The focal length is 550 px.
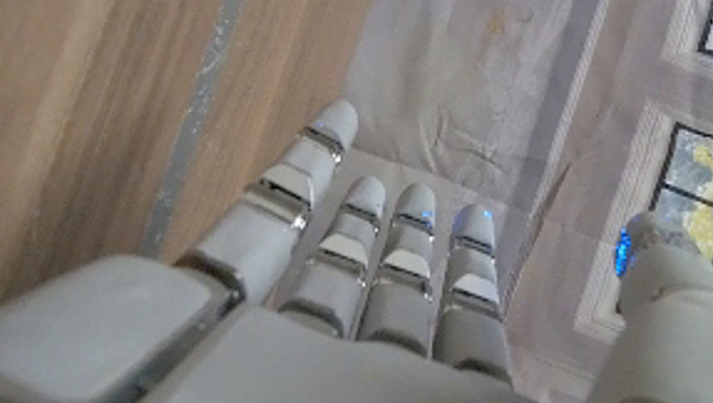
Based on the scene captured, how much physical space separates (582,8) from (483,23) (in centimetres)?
9.0

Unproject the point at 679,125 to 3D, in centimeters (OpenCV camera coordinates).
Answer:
(28.8, -6.2, 45.6)

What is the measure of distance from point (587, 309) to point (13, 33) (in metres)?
0.440

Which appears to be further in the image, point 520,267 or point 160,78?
point 520,267

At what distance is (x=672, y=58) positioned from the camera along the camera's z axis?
461mm

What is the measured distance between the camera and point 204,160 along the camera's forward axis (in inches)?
10.68

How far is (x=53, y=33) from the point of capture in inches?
6.16

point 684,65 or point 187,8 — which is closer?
point 187,8

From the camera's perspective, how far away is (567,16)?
0.479m

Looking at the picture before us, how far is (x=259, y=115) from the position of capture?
322 millimetres

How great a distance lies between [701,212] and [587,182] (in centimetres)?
10.4

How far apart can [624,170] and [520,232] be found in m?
0.106

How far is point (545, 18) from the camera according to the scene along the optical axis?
483mm

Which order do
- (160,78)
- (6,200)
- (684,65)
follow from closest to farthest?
1. (6,200)
2. (160,78)
3. (684,65)

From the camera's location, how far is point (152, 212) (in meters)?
0.239

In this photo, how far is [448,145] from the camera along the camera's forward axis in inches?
19.27

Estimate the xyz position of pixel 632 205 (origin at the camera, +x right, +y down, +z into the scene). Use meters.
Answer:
(0.244, 0.003, 0.457)

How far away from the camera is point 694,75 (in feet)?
1.502

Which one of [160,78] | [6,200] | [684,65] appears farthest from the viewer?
[684,65]

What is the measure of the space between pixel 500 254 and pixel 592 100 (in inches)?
5.96

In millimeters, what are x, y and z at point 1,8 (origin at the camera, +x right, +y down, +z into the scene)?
(-79, -40, 139)

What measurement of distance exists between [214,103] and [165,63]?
0.050 meters

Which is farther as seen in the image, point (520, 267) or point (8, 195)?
point (520, 267)
